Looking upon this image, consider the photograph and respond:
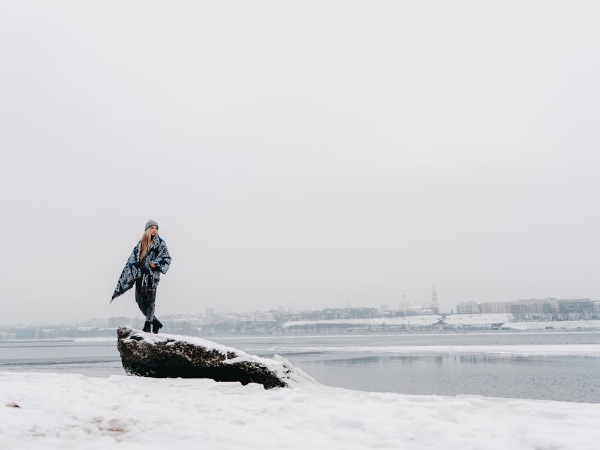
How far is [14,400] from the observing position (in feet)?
17.0

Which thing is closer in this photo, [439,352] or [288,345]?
[439,352]

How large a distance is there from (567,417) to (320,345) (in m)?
69.5

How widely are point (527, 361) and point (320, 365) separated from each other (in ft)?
49.5

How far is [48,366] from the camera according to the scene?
38.3m

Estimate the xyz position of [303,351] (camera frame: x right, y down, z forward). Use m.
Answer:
(0.46, 14.97, 54.62)

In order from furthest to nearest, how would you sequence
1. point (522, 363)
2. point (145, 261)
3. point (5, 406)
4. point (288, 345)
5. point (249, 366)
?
1. point (288, 345)
2. point (522, 363)
3. point (145, 261)
4. point (249, 366)
5. point (5, 406)

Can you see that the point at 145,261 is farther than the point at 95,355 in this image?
No

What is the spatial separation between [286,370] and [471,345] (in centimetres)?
5616

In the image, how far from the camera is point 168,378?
8.26m

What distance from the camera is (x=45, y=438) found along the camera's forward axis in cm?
398

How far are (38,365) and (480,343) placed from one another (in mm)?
53596

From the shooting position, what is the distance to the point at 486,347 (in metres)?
51.4

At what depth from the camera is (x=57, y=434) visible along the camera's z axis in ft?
13.5

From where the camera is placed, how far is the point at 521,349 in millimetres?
46373

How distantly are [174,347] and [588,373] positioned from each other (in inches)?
1007

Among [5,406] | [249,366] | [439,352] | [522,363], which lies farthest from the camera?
[439,352]

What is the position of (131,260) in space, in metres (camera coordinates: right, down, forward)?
(-3.63, 0.76, 9.98)

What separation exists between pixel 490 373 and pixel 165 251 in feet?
75.9

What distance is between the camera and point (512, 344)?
59.6m

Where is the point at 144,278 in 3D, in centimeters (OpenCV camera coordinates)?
(-330, 114, 979)

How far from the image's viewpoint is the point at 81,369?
32.3 metres

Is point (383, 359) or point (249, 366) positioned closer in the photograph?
point (249, 366)
